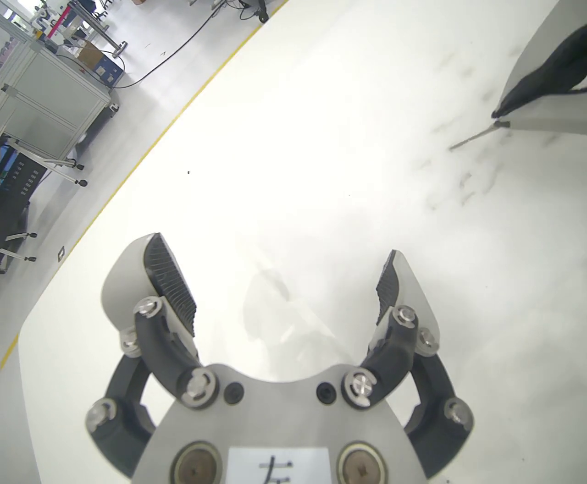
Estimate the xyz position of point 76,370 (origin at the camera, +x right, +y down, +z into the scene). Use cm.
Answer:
(-24.8, 15.1, 24.0)

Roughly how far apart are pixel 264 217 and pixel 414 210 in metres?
0.116

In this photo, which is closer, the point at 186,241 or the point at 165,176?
the point at 186,241

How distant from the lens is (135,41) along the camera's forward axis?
115.21 inches

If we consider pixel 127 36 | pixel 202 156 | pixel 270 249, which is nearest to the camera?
pixel 270 249

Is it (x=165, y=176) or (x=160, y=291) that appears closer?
(x=160, y=291)

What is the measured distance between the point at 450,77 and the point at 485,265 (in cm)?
15.1

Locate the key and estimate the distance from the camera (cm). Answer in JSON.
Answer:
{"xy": [472, 136], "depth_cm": 14.6}

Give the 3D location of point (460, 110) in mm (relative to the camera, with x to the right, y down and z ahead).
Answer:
(130, -98, 153)

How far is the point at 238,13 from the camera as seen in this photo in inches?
71.76

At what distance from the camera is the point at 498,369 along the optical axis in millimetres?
112

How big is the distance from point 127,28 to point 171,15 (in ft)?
5.343

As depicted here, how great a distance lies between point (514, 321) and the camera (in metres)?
0.115

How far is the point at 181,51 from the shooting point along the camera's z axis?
2059mm

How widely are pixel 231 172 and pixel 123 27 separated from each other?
581.0 centimetres

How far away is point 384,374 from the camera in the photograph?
6.5 centimetres

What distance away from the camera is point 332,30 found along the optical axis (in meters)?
0.228

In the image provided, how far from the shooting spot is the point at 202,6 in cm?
224.8
